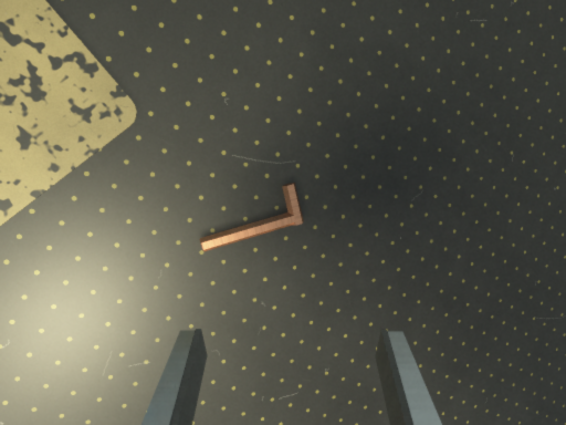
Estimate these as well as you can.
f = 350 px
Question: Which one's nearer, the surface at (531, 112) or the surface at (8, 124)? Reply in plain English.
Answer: Between the surface at (531, 112) and the surface at (8, 124), the one more in the foreground is the surface at (8, 124).

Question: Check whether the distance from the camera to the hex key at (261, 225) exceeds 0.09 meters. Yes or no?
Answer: Yes.

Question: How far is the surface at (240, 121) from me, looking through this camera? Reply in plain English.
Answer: Relative to the camera, the surface at (240, 121) sits at a depth of 0.223 meters.

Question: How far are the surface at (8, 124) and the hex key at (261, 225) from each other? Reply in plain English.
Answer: The vector from the surface at (8, 124) to the hex key at (261, 225) has a length of 0.150 meters.

